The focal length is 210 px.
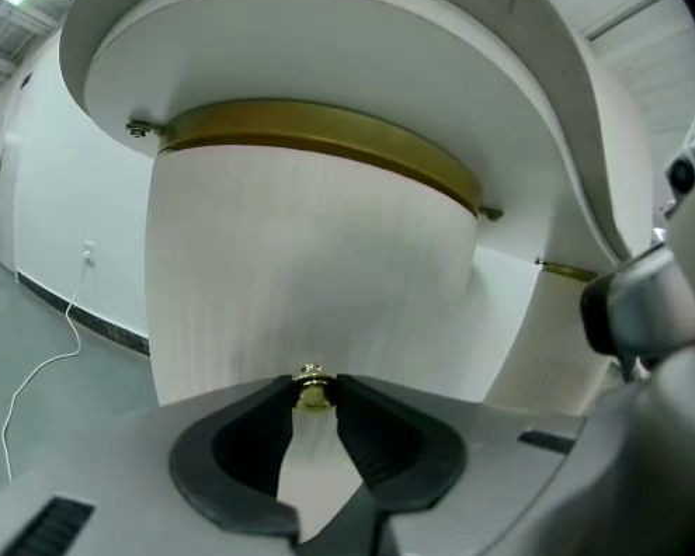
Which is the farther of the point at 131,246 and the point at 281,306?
the point at 131,246

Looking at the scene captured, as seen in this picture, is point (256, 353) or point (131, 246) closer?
point (256, 353)

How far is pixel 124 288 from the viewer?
2.059ft

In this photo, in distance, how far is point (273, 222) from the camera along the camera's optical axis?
0.327 ft

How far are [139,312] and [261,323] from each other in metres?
1.023

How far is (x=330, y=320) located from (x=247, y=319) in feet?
0.154

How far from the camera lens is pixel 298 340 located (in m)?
0.117

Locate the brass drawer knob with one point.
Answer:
[310,384]

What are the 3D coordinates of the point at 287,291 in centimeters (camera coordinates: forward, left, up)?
(10.9, 3.2, -0.7)

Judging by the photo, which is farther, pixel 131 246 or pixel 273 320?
pixel 131 246

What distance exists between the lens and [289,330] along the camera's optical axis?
114 mm

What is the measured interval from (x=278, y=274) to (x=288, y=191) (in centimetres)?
4.3

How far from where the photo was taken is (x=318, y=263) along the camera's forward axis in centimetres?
10.9

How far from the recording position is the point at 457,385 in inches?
24.32

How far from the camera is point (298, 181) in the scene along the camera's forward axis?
98mm

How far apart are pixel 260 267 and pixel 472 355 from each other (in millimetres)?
715

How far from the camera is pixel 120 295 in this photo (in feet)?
2.069

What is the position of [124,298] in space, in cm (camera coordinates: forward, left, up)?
(63.7, 98.8, -10.3)
